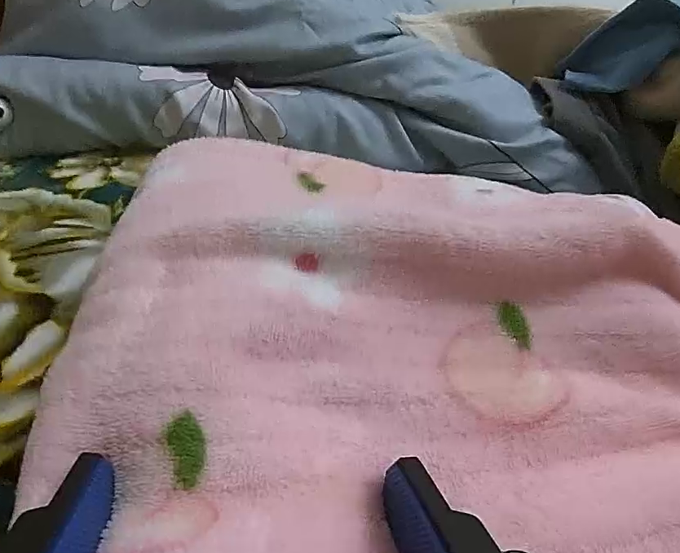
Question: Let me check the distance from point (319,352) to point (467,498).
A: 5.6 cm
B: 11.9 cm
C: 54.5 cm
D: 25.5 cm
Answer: A

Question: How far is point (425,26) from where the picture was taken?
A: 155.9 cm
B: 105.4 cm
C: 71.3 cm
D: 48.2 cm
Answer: D

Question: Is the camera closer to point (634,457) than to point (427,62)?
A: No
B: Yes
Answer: B

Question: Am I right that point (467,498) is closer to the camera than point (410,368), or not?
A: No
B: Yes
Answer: B

